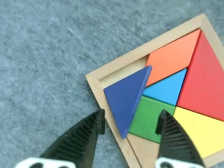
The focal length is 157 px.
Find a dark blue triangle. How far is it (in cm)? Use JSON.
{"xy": [126, 96], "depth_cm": 13.7}
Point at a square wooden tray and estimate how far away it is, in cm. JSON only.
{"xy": [115, 64], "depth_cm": 14.3}
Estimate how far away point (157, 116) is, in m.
0.14
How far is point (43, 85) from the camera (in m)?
0.16
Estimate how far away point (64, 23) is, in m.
0.16
